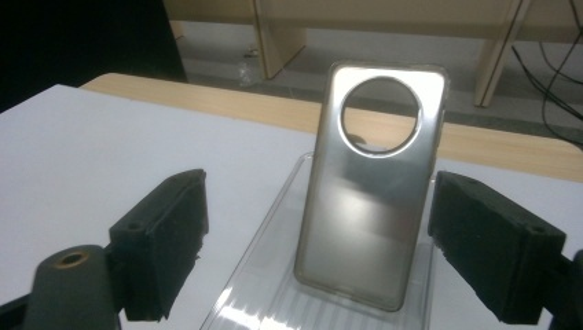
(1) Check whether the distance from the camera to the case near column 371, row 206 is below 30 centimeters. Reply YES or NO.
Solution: YES
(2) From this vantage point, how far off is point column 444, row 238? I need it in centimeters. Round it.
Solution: 9 centimeters
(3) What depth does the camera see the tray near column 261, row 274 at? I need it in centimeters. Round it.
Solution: 24 centimeters
